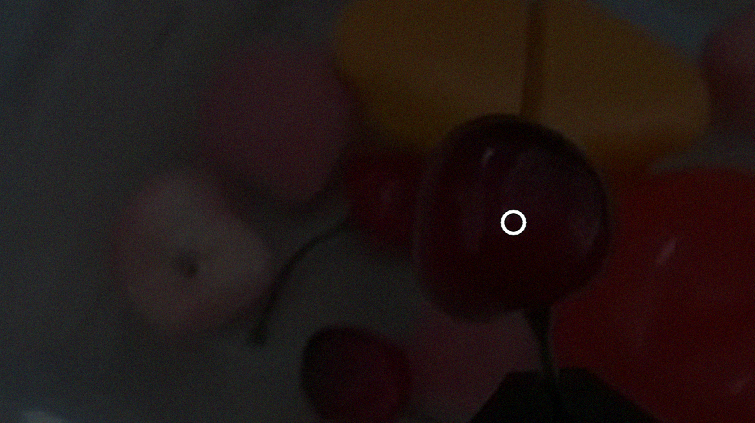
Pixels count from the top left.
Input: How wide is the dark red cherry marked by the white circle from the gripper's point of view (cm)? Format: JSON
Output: {"value_cm": 2.1}
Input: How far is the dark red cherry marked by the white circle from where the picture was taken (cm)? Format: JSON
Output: {"value_cm": 9.4}
